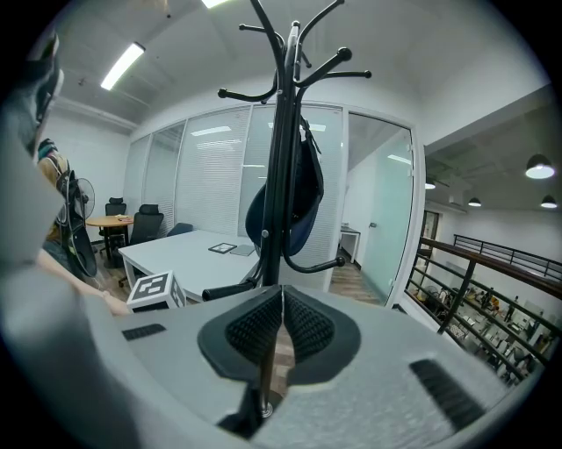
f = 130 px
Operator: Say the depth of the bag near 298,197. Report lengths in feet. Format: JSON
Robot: {"answer_ft": 0.9}
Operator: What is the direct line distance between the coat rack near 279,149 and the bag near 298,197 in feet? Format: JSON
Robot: {"answer_ft": 0.3}
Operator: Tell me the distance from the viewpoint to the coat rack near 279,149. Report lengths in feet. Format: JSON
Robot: {"answer_ft": 0.7}
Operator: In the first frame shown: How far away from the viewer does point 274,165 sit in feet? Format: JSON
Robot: {"answer_ft": 0.7}
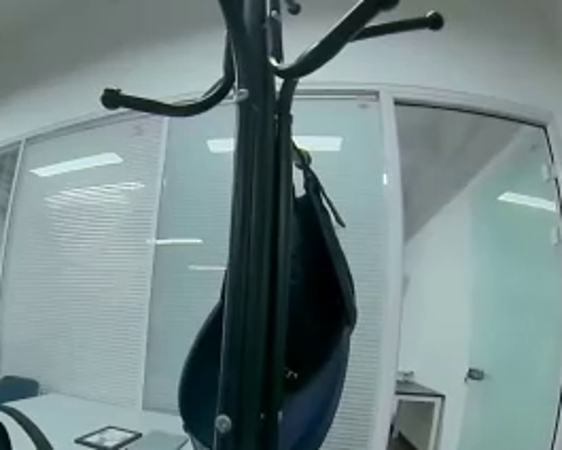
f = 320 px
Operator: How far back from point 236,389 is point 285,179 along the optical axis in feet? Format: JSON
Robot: {"answer_ft": 0.2}
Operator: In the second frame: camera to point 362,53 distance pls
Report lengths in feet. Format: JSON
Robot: {"answer_ft": 5.9}
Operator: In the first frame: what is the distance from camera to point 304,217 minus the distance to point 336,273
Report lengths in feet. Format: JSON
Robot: {"answer_ft": -7.1}
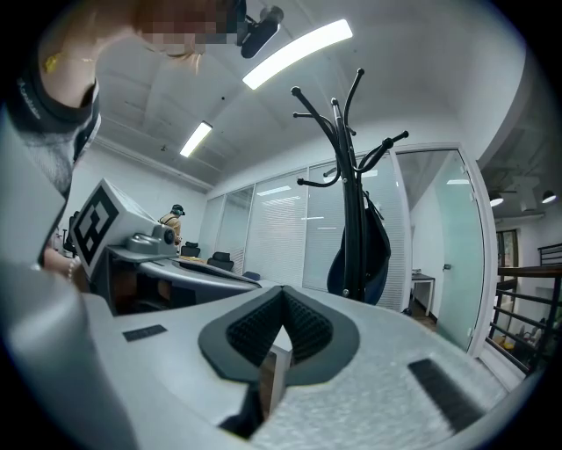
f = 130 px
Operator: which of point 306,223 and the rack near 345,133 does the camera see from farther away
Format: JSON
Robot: {"answer": "point 306,223"}
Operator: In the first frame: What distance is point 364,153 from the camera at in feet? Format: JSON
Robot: {"answer_ft": 7.1}
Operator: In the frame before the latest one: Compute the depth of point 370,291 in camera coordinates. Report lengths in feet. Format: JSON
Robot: {"answer_ft": 4.6}
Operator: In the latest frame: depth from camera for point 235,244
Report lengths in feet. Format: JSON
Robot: {"answer_ft": 8.0}
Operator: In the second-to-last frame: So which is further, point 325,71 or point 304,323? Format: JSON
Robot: {"answer": "point 325,71"}
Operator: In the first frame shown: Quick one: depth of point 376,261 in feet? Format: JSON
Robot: {"answer_ft": 6.1}
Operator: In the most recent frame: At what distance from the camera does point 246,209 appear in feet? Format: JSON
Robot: {"answer_ft": 8.1}
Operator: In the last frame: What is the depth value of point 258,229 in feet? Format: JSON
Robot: {"answer_ft": 7.0}
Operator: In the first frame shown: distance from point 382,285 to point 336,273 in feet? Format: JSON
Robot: {"answer_ft": 3.0}
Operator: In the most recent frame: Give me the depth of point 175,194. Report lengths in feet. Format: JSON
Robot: {"answer_ft": 10.3}
